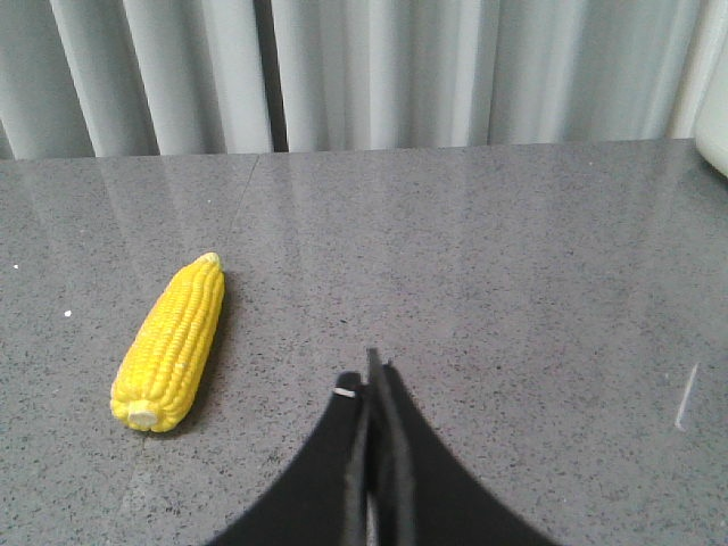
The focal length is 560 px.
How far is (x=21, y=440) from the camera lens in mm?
359

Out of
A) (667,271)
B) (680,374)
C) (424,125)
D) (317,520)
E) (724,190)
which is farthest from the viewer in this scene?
(424,125)

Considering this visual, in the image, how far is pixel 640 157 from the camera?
69.9cm

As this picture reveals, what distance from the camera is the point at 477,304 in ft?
1.52

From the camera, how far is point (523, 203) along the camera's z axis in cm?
60.8

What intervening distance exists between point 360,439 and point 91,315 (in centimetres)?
44.0

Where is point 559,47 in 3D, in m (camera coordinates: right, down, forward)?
(0.246, -0.264, 0.701)

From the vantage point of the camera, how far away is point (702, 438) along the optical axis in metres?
0.35

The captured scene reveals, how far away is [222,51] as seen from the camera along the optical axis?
68.9cm

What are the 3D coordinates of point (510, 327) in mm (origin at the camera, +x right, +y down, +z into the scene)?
(117, 53, 438)

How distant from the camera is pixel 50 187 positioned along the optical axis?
680 millimetres

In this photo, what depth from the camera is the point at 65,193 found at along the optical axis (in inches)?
26.14

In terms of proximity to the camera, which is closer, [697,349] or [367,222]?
[697,349]

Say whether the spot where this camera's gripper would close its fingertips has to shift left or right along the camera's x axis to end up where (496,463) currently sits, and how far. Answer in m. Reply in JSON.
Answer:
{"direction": "right", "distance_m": 0.078}

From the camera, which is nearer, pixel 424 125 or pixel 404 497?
pixel 404 497

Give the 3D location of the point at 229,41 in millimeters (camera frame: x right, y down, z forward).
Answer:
(-158, -263, 679)

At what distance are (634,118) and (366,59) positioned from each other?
37.3cm

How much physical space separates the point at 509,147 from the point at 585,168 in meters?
0.11

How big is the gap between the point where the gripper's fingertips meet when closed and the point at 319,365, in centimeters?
29.8

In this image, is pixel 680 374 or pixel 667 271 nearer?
pixel 680 374

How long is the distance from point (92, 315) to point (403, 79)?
461 mm

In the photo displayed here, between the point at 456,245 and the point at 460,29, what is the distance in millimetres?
296

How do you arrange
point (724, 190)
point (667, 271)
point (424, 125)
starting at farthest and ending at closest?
point (424, 125)
point (724, 190)
point (667, 271)

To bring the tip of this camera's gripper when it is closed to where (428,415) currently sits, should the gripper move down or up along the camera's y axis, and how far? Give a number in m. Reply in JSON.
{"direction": "down", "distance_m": 0.070}

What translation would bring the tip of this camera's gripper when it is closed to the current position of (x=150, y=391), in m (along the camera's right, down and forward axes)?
(-0.129, 0.047, 0.222)

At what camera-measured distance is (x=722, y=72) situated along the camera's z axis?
622mm

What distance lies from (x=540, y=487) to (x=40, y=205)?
596mm
